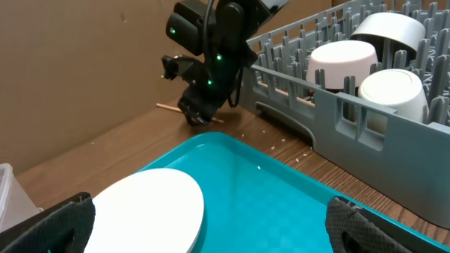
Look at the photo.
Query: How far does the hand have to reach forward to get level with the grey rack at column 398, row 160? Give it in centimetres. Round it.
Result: That'd be 13 cm.
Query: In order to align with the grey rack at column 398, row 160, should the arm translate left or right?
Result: That's right.
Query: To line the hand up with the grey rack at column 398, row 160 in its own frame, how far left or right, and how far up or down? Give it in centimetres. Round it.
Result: It's 19 cm to the right and 7 cm down in the gripper's frame.
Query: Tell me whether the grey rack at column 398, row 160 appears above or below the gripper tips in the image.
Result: In the image, the grey rack at column 398, row 160 is above the gripper tips.
